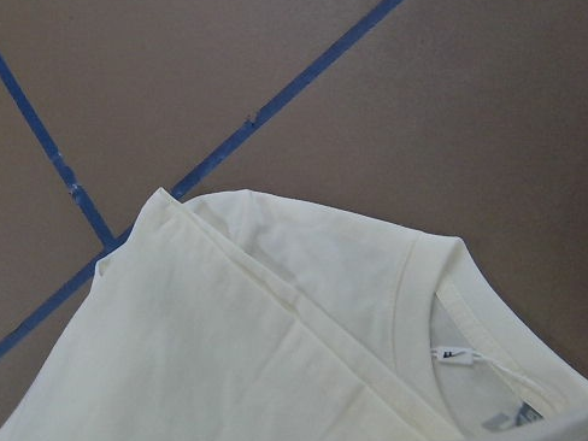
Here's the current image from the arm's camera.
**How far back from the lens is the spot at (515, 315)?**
Roughly 29.7 centimetres from the viewpoint.

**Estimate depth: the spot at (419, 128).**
The depth is 33.2 centimetres.

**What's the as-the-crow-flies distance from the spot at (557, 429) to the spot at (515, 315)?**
approx 9.8 centimetres

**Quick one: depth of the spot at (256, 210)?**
Depth: 35.3 centimetres.

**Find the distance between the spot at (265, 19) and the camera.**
Roughly 38.5 centimetres.

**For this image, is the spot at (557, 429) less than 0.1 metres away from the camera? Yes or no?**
no

